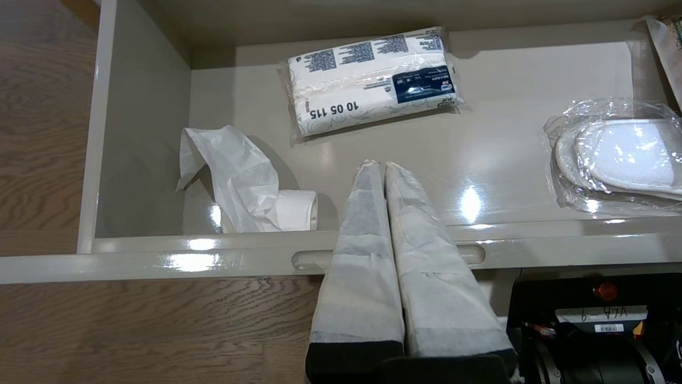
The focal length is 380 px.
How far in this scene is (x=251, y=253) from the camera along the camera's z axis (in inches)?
11.81

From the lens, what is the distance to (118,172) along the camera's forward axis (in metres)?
0.365

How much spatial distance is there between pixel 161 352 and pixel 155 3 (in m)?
0.709

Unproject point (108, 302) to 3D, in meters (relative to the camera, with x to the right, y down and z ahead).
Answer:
(-0.522, 0.248, 0.853)

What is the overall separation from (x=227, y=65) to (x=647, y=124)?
0.515 meters

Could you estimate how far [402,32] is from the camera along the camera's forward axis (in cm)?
49.3

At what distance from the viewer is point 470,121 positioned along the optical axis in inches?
18.49

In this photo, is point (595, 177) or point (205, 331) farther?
point (205, 331)

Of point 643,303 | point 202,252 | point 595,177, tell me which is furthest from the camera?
point 643,303

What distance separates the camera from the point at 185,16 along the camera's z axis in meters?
0.447

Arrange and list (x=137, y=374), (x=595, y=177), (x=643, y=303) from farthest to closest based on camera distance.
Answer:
(x=137, y=374) > (x=643, y=303) > (x=595, y=177)

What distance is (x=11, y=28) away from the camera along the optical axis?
1027mm

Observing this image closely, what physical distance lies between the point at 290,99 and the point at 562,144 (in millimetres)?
338

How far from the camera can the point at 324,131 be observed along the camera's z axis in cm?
47.2

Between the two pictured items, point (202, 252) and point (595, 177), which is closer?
point (202, 252)

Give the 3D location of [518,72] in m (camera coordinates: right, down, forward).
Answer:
(0.227, -0.153, 0.479)

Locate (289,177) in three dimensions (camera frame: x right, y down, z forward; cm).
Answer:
(-6.4, -1.7, 47.2)

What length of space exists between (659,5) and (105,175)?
0.647 metres

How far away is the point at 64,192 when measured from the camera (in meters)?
0.917

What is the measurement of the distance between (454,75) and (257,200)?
294 millimetres

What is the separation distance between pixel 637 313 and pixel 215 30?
71.0 centimetres

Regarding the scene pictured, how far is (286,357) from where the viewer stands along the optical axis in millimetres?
800

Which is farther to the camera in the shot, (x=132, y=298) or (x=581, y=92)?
(x=132, y=298)
